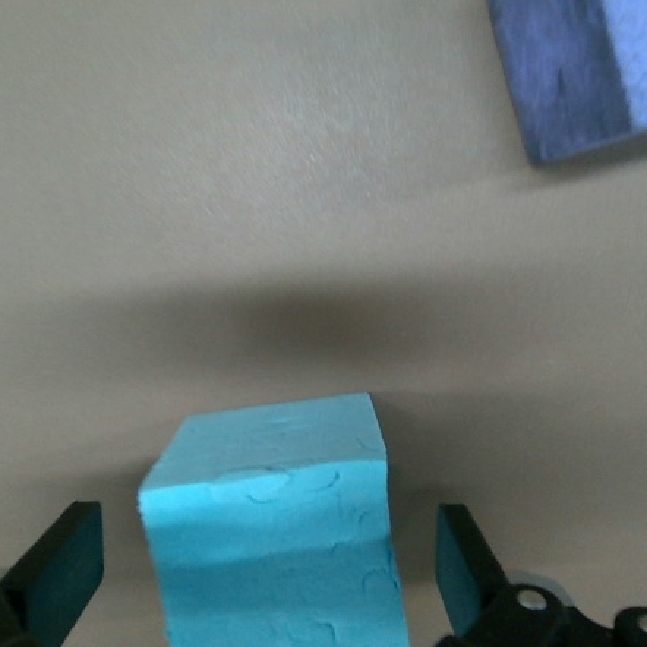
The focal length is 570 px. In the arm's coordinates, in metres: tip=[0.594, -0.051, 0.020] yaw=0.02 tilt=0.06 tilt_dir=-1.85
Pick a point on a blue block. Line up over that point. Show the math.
Blue block: pixel (270, 532)
Spot straight below the gripper: (271, 516)
Offset right in the picture ≈ 0.001 m
Offset up in the picture ≈ 0.012 m, ignoring height (the point only appears below the landing spot because of the viewpoint)
Picture right, in the arm's axes = (cos(yaw), sin(yaw)) = (cos(0.02), sin(0.02)) = (1.000, 0.020)
Picture up, in the arm's axes = (-sin(yaw), cos(yaw)) = (-0.020, 1.000)
Move = offset right * picture right + offset up * picture up = 0.001 * (1.000, 0.020) + 0.012 * (-0.020, 1.000) = (0.001, 0.012) m
Goal = tip + move = (0.594, -0.051) + (0.001, 0.012) = (0.595, -0.039) m
Distance to move = sqrt(0.001^2 + 0.012^2) = 0.012 m
Lined up to begin with (within 0.02 m)? 0.012 < 0.02, so yes
